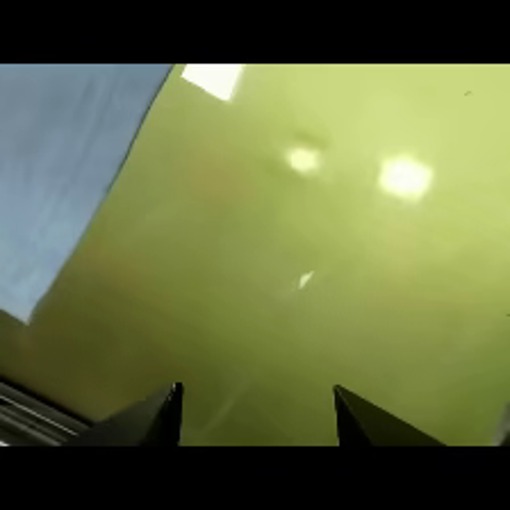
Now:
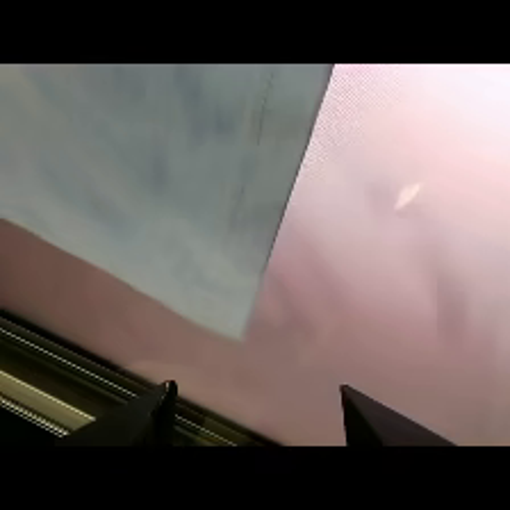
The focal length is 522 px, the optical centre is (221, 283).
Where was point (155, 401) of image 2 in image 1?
on the gripper
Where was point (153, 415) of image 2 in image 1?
on the gripper
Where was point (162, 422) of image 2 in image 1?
on the gripper
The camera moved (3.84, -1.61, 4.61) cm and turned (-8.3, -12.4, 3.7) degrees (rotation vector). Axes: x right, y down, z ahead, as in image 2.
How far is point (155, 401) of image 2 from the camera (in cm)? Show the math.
Match in image 1: it moves with the camera, so can't triangulate
Estimated depth ≈ 17.1 cm
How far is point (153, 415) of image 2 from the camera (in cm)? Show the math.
Match in image 1: it moves with the camera, so can't triangulate
Estimated depth ≈ 16.6 cm
